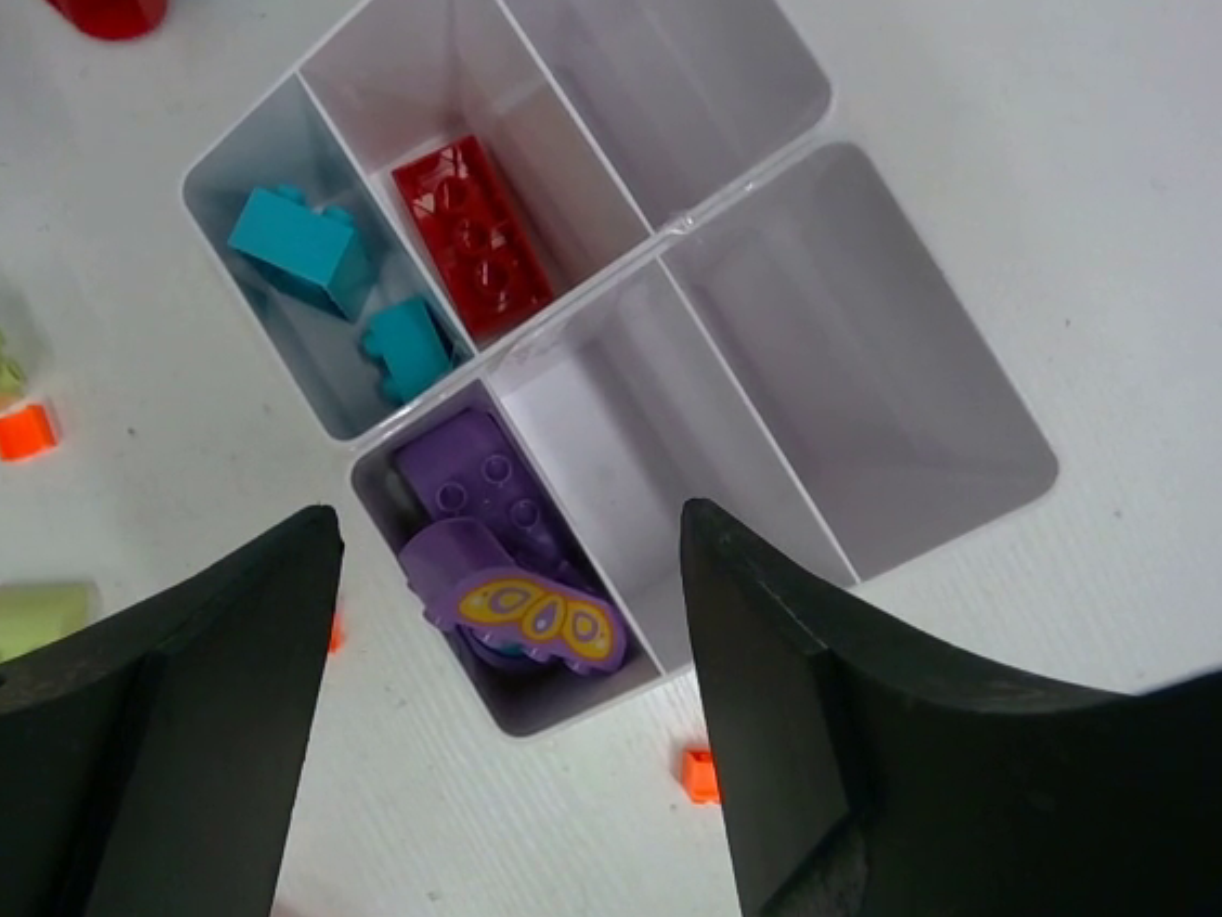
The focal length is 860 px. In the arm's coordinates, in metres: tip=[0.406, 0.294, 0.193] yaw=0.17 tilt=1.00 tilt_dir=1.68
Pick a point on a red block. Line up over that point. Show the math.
Red block: at (456, 198)
Spot straight below the gripper: (490, 522)
Gap right in the image: about -0.010 m
Gap up in the image: about 0.112 m
Image right, in the arm's axes = (cos(yaw), sin(yaw)) = (cos(0.17), sin(0.17)) = (0.986, 0.169)
Image up, in the arm's axes = (-sin(yaw), cos(yaw)) = (-0.169, 0.986)
Move = gap right * image right + gap up * image up = -0.010 * (0.986, 0.169) + 0.112 * (-0.169, 0.986) = (-0.029, 0.109) m
New position = tip + move = (0.406, 0.294) + (-0.029, 0.109) = (0.377, 0.403) m
Length of the move = sqrt((-0.029)^2 + 0.109^2) = 0.113 m
Lined up before moving (within 0.02 m)? 0.113 >= 0.02, so no
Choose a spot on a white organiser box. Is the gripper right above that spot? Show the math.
White organiser box: at (755, 345)
Spot straight below the gripper: (490, 522)
Gap right in the image: about 0.094 m
Gap up in the image: about 0.060 m
Image right, in the arm's axes = (cos(yaw), sin(yaw)) = (cos(0.17), sin(0.17)) = (0.986, 0.169)
Image up, in the arm's axes = (-sin(yaw), cos(yaw)) = (-0.169, 0.986)
Move = gap right * image right + gap up * image up = 0.094 * (0.986, 0.169) + 0.060 * (-0.169, 0.986) = (0.083, 0.075) m
New position = tip + move = (0.406, 0.294) + (0.083, 0.075) = (0.489, 0.369) m
Length of the move = sqrt(0.083^2 + 0.075^2) = 0.112 m
Lined up (within 0.02 m)? 0.112 >= 0.02, so no
